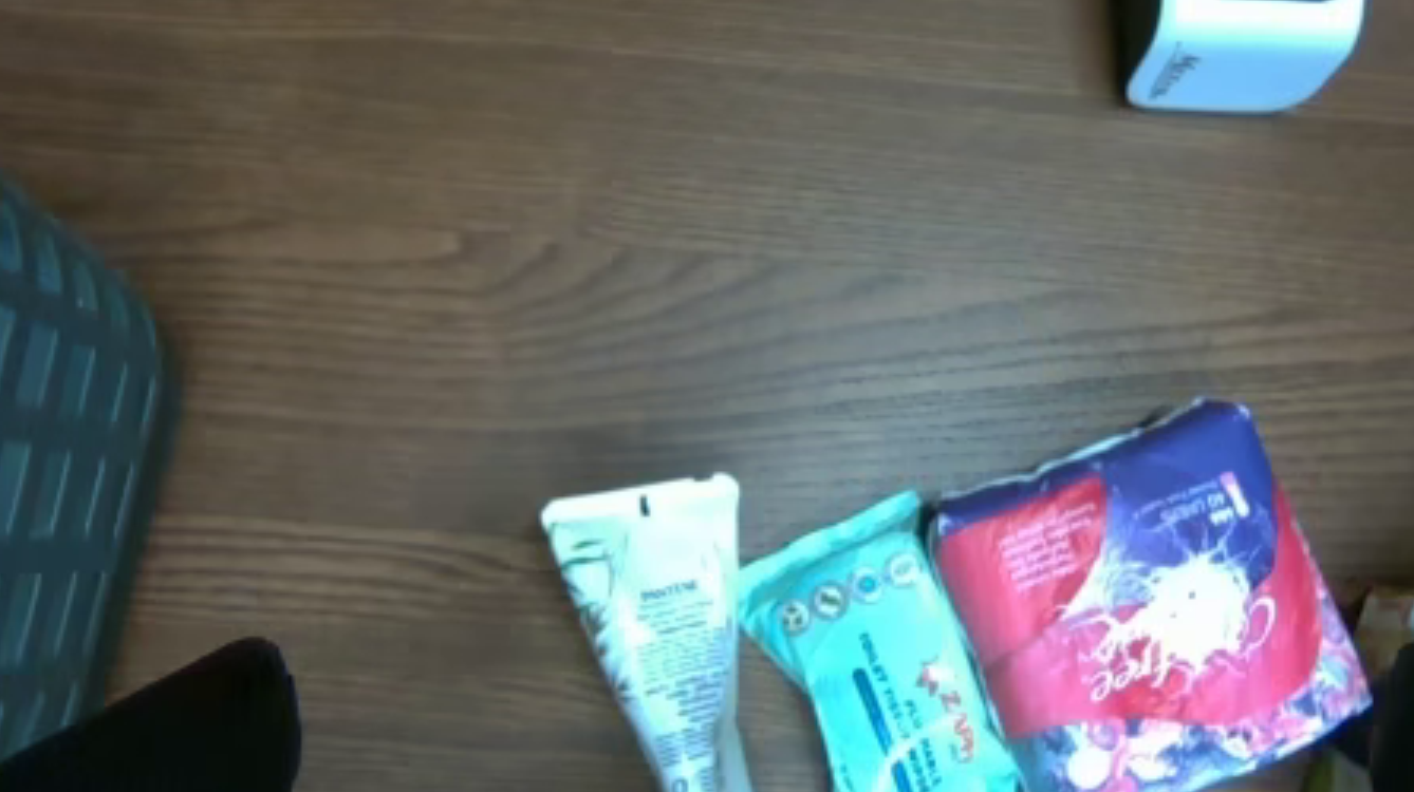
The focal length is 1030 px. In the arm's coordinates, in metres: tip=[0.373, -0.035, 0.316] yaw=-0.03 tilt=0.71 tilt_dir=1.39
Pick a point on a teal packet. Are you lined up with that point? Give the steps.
Teal packet: at (848, 613)
Where the gripper would land if it went straight down: (715, 618)
Error right in the image ≈ 0.050 m
Error up in the image ≈ 0.001 m
Image right, in the arm's axes = (cos(yaw), sin(yaw)) = (cos(-0.03), sin(-0.03)) = (1.000, -0.030)
Image up, in the arm's axes = (-sin(yaw), cos(yaw)) = (0.030, 1.000)
Move = error right * image right + error up * image up = 0.050 * (1.000, -0.030) + 0.001 * (0.030, 1.000) = (0.050, -0.001) m
Target = tip + move = (0.373, -0.035) + (0.050, -0.001) = (0.423, -0.036) m
Distance to move = sqrt(0.050^2 + (-0.001)^2) = 0.050 m
Lined up (within 0.02 m)? 0.050 >= 0.02, so no
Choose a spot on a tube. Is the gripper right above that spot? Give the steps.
Tube: at (642, 540)
Where the gripper would land if it went straight down: (715, 618)
Error right in the image ≈ -0.027 m
Error up in the image ≈ 0.027 m
Image right, in the arm's axes = (cos(yaw), sin(yaw)) = (cos(-0.03), sin(-0.03)) = (1.000, -0.030)
Image up, in the arm's axes = (-sin(yaw), cos(yaw)) = (0.030, 1.000)
Move = error right * image right + error up * image up = -0.027 * (1.000, -0.030) + 0.027 * (0.030, 1.000) = (-0.026, 0.028) m
Target = tip + move = (0.373, -0.035) + (-0.026, 0.028) = (0.347, -0.007) m
Distance to move = sqrt((-0.026)^2 + 0.028^2) = 0.038 m
Lined up (within 0.02 m)? 0.038 >= 0.02, so no
